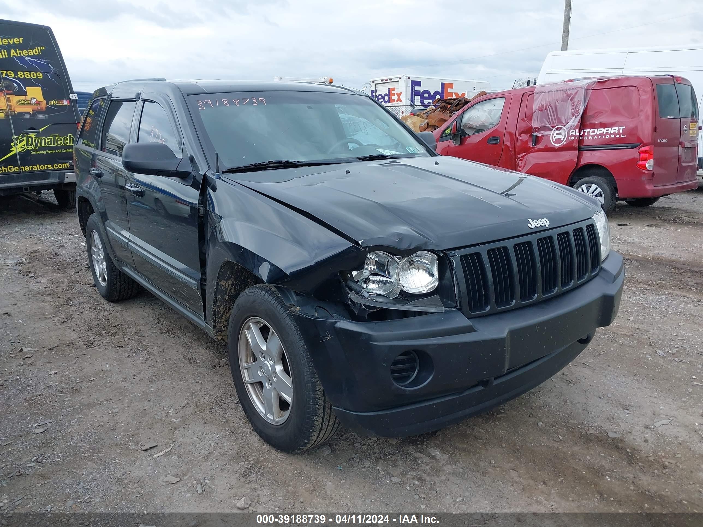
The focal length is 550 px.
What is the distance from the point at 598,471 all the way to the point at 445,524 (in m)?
0.80

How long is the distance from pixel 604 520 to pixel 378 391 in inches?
41.7

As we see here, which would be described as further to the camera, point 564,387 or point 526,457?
point 564,387

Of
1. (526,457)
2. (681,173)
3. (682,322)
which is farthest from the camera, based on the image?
(681,173)

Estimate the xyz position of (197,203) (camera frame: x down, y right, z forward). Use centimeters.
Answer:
(-32, -82, 290)

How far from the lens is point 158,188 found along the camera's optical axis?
329 centimetres

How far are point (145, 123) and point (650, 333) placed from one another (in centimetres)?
383

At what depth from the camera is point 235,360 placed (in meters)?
2.75

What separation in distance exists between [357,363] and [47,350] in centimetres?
289

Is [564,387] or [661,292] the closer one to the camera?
[564,387]

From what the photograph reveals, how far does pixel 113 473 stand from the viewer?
252 centimetres

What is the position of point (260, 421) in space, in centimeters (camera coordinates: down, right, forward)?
(77, -44, 266)

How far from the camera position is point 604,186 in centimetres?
793

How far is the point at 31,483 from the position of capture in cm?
246

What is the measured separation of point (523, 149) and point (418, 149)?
5292 mm

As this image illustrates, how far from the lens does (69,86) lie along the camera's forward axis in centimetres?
862

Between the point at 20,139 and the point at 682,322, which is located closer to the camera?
the point at 682,322

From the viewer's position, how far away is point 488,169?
130 inches

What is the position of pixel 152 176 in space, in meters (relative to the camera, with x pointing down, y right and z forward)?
(-0.54, -1.22, 3.36)

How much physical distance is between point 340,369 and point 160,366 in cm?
200

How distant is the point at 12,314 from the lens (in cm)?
459

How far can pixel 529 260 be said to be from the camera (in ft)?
7.63

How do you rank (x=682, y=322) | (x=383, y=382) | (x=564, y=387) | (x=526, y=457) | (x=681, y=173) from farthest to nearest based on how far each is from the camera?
(x=681, y=173)
(x=682, y=322)
(x=564, y=387)
(x=526, y=457)
(x=383, y=382)
